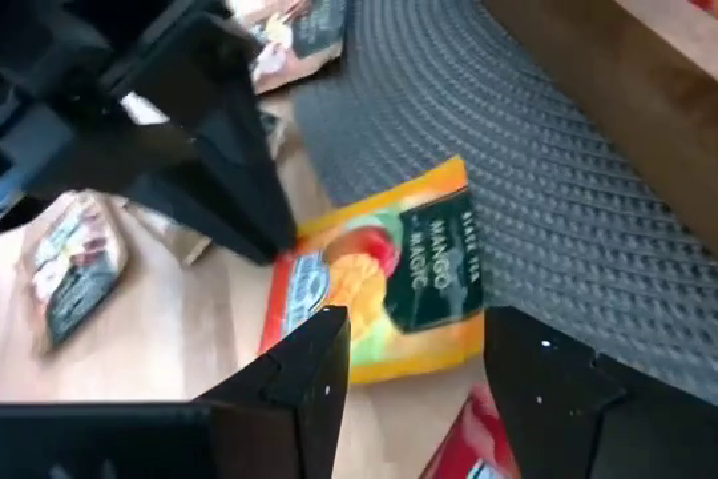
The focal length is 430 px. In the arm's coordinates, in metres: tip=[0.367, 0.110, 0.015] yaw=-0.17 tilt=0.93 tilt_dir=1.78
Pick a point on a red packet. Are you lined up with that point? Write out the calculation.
Red packet: at (474, 457)
Spot straight below the gripper: (437, 332)
Offset right in the image ≈ 0.008 m
Offset up in the image ≈ -0.032 m
Image right, in the arm's axes = (cos(yaw), sin(yaw)) = (cos(-0.17), sin(-0.17)) = (0.986, -0.169)
Image up, in the arm's axes = (-sin(yaw), cos(yaw)) = (0.169, 0.986)
Move = offset right × image right + offset up × image up = 0.008 × (0.986, -0.169) + (-0.032) × (0.169, 0.986) = (0.002, -0.033) m
Goal = tip + move = (0.367, 0.110) + (0.002, -0.033) = (0.369, 0.077) m
Distance to move = √(0.002² + (-0.033)²) = 0.033 m
Lined up (within 0.02 m)? 0.033 ≥ 0.02, so no
